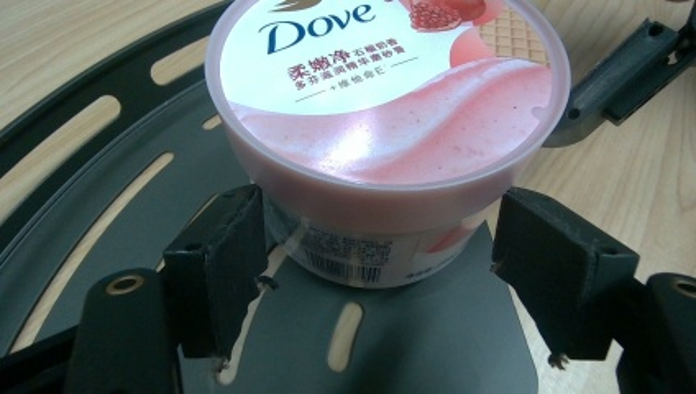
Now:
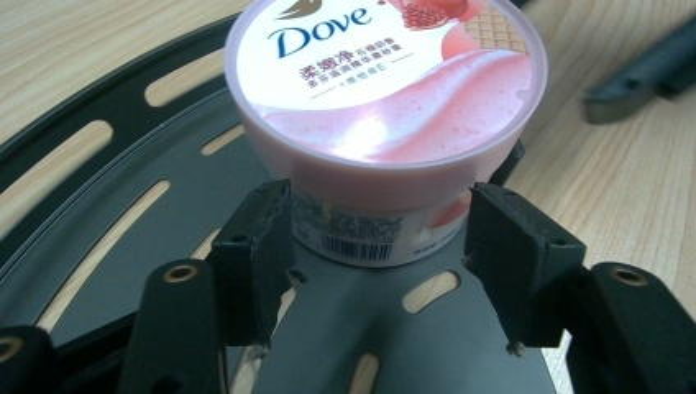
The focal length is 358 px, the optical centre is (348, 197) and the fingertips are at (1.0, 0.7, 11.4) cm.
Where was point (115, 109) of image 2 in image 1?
[123, 85]
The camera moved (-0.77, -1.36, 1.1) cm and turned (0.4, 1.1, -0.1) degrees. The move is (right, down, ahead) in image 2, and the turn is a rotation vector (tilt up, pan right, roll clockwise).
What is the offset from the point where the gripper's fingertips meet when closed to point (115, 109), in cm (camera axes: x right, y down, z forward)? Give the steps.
Match in image 1: (123, 85)
Lens distortion: small
Corrected for the turn = (123, 85) rotated by (-0.4, -1.1, 0.1) degrees = (114, 86)
Shift in y = 86 - 109 = -23 px
Pixels from centre = 86 - 197 = -111 px
Depth = (focal length * move down - pixels from centre * move ahead) / shift = (358 * (-1.36) - (-111) * 1.1) / (-23) = (-486.88 - (-122.1)) / (-23) = -364.78 / (-23) = 15.9 cm
Right of the camera: about -10.5 cm
Down from the camera: about -4.0 cm
From the fingertips = (right, down, depth) - fingertips = (-10.5, -4.0, 15.9) - (1.0, 0.7, 11.4) = (-11.5, -4.7, 4.5) cm
Between the fingers? no
